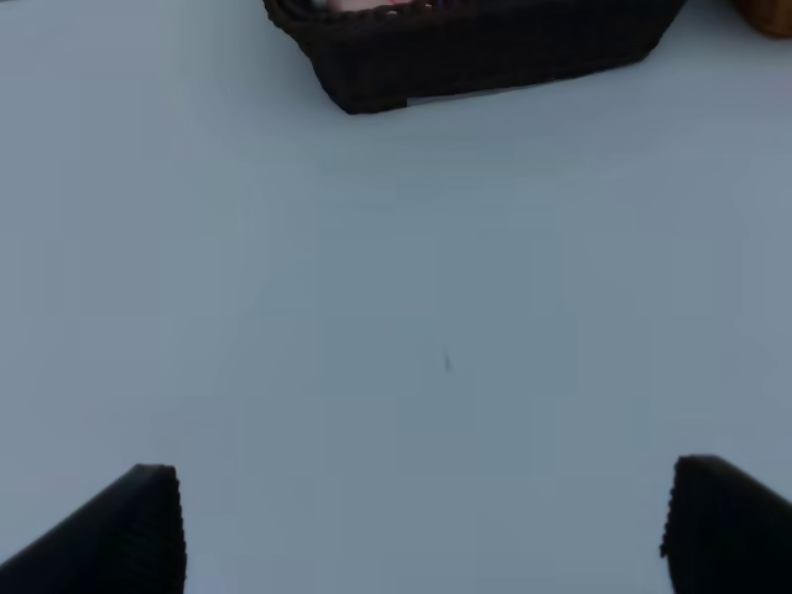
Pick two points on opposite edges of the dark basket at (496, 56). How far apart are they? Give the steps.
Real size ≈ 24.1 cm
Edges: (307, 57), (645, 57)
Size in pixels = 645 - 307 = 338 px
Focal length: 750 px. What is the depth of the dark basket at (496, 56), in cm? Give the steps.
Distance = focal length * real size / size in pixels = 750 * 24.1 / 338 = 53.5 cm
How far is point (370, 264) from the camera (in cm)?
48.1
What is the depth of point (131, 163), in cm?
52.3
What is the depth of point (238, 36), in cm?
57.6
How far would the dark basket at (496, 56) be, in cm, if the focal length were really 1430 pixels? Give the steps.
Distance = focal length * real size / size in pixels = 1430 * 24.1 / 338 = 102.0 cm
